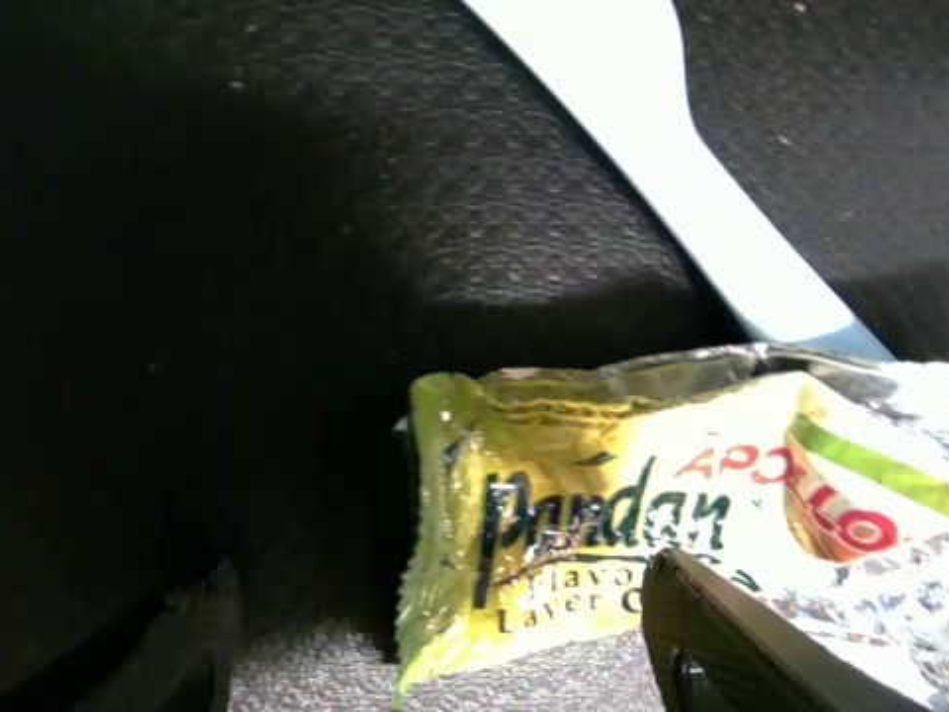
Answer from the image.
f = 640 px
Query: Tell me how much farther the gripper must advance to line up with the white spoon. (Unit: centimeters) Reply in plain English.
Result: The white spoon: 3.4 centimetres.
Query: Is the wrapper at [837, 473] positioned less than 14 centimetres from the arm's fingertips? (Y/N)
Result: Y
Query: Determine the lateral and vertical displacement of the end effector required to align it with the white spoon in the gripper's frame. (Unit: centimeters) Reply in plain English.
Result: 2.4 centimetres right and 7.2 centimetres up in the gripper frame.
